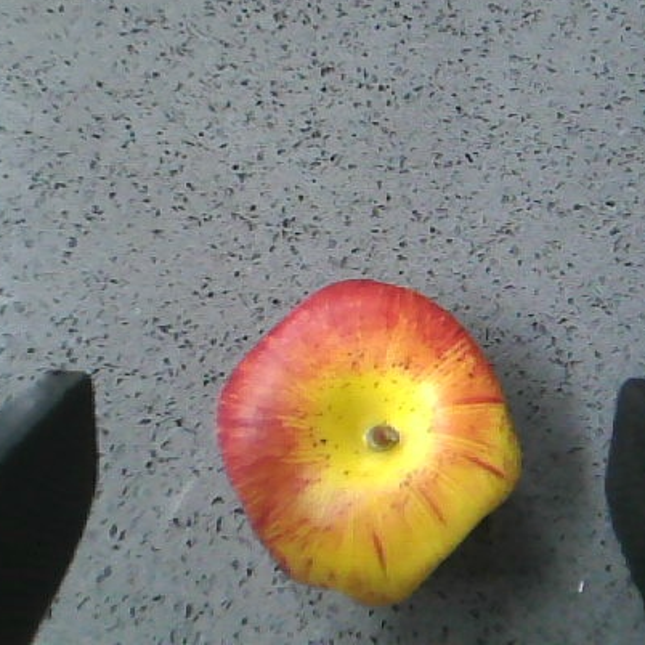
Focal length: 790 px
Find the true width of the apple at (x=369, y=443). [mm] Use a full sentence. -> A gripper closing on the apple at (x=369, y=443) needs an opening of about 61 mm.
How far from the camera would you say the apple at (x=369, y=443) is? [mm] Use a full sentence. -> The camera's distance to the apple at (x=369, y=443) comes out to 167 mm.
